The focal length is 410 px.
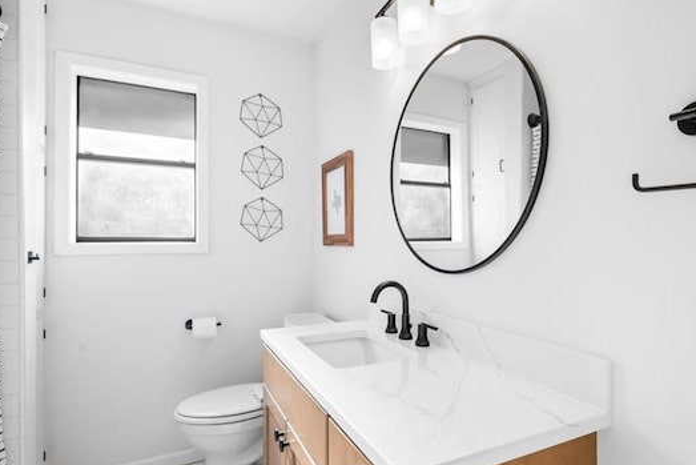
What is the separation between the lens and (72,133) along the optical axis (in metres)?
2.29

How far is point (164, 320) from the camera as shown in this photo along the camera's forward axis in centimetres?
237

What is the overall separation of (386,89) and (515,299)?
1119 mm

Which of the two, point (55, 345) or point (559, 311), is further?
point (55, 345)

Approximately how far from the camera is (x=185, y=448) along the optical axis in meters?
2.40

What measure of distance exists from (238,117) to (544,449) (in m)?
2.34

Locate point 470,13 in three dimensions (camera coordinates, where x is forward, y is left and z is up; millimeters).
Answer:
(1352, -398, 703)

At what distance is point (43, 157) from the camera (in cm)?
210

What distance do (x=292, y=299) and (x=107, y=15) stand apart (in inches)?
73.5

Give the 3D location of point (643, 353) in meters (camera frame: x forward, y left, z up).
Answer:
(0.83, -0.62, -0.25)

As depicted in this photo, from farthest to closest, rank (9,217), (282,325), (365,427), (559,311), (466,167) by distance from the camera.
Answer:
(282,325) > (9,217) > (466,167) > (559,311) > (365,427)

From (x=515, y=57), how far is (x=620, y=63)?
31 cm

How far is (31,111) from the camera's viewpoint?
1.82 m

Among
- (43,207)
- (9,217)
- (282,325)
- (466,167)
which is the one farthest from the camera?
(282,325)

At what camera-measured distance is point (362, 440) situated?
2.63ft

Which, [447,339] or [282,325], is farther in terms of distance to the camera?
[282,325]

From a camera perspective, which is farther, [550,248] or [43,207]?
[43,207]

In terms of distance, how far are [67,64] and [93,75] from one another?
0.14 metres

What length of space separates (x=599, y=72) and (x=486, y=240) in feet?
1.71

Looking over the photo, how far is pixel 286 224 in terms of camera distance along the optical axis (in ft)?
8.76

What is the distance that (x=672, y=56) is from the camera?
2.62ft

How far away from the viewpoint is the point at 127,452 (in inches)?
89.9

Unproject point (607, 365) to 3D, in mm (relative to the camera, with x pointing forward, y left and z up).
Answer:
(887, -580, -297)
